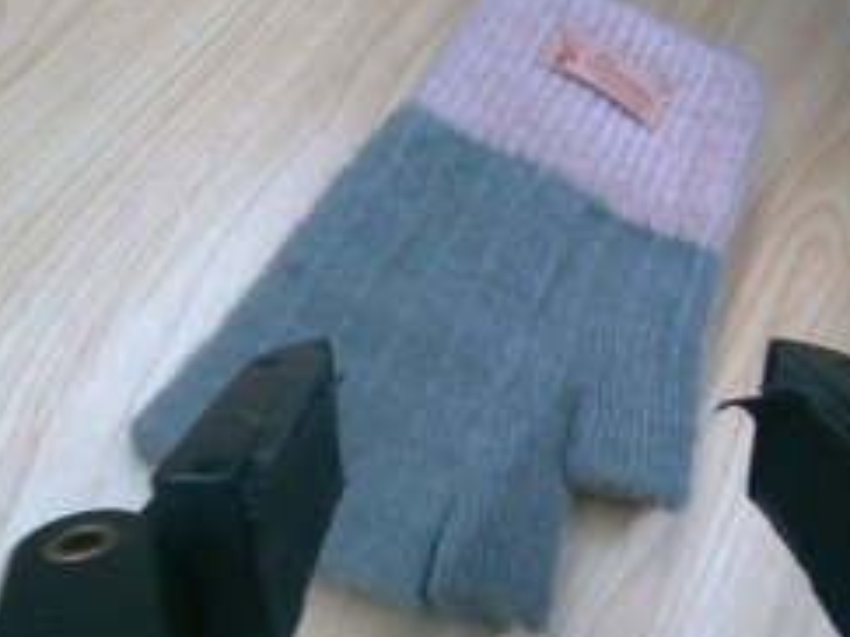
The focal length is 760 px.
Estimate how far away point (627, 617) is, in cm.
17.0
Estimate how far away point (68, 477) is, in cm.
16.6
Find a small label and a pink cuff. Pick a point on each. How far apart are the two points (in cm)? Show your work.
Small label: pixel (575, 57), depth: about 17.7 cm
Pink cuff: pixel (662, 169), depth: about 17.9 cm
Offset in the image plane: about 3.3 cm
Depth offset = 17.9 - 17.7 = 0.2 cm
Total distance = sqrt(offset in the image plane^2 + depth offset^2) = sqrt(3.3^2 + 0.2^2) = 3.3 cm
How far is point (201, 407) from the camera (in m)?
0.166
